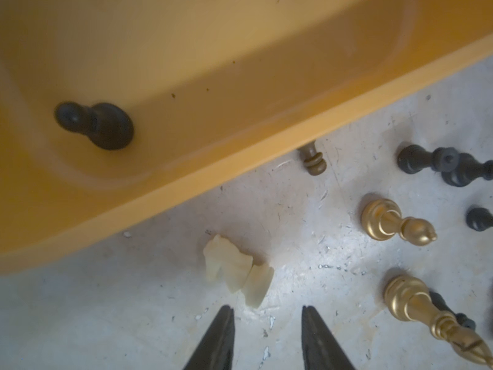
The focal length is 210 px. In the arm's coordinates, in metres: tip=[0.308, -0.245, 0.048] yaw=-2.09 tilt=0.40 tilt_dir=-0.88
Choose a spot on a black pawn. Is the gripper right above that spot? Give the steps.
Black pawn: pixel (482, 220)
Where the gripper would land: (254, 283)
Error right in the picture ≈ 0.155 m
Error up in the picture ≈ 0.030 m
Picture right, in the arm's axes = (cos(yaw), sin(yaw)) = (cos(-2.09), sin(-2.09)) = (-0.496, -0.868)
Picture up, in the arm's axes = (-sin(yaw), cos(yaw)) = (0.868, -0.496)
Move = error right * picture right + error up * picture up = 0.155 * (-0.496, -0.868) + 0.030 * (0.868, -0.496) = (-0.051, -0.149) m
New position = tip + move = (0.308, -0.245) + (-0.051, -0.149) = (0.257, -0.394) m
Length of the move = sqrt((-0.051)^2 + (-0.149)^2) = 0.157 m
Lined up (within 0.02 m)? 0.157 >= 0.02, so no
